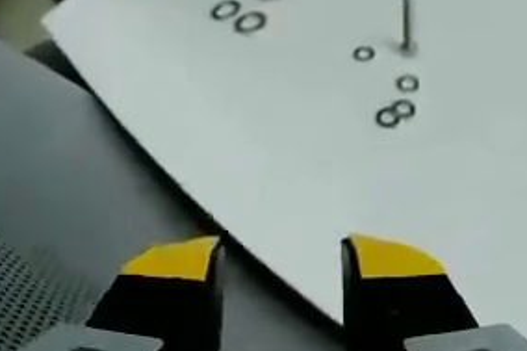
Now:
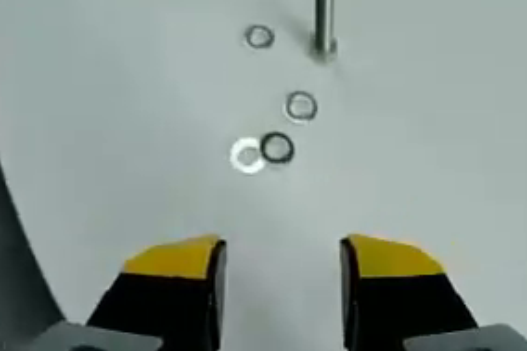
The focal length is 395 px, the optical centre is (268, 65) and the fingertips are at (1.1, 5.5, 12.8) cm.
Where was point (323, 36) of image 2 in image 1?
[409, 38]
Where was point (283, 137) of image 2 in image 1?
[405, 102]
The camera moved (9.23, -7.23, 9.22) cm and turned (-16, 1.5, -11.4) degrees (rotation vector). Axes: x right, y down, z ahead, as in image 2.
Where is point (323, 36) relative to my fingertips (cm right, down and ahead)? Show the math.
In image 1: (409, 38)
Lens distortion: too large to triangulate
Depth ≈ 21.6 cm
Right of the camera = (x - centre x) × depth / focal length = (323 - 268) × 21.6 / 395 = 3.0 cm
Down from the camera = (y - centre y) × depth / focal length = (36 - 65) × 21.6 / 395 = -1.6 cm
From the fingertips = (right, down, depth) - fingertips = (3.0, -1.6, 21.6) - (1.1, 5.5, 12.8) = (1.9, -7.1, 8.8) cm
Would the fingertips close on that exact spot? no
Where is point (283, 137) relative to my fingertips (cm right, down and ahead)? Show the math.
In image 1: (405, 102)
Lens distortion: small
Corrected for the turn = (405, 102) rotated by (16, -1.5, 11.4) degrees = (395, 17)
Shift in y = 17 - 137 = -120 px
Pixels from centre = 17 - 65 = -48 px
Depth = (focal length × move down - pixels from centre × move ahead) / shift = (395 × (-7.23) - (-48) × 9.22) / (-120) = (-2855.85 - (-442.56)) / (-120) = -2413.29 / (-120) = 20.1 cm
Right of the camera = (x - centre x) × depth / focal length = (283 - 268) × 20.1 / 395 = 0.8 cm
Down from the camera = (y - centre y) × depth / focal length = (137 - 65) × 20.1 / 395 = 3.7 cm
From the fingertips = (right, down, depth) - fingertips = (0.8, 3.7, 20.1) - (1.1, 5.5, 12.8) = (-0.3, -1.8, 7.3) cm
Would the fingertips close on that exact spot? no
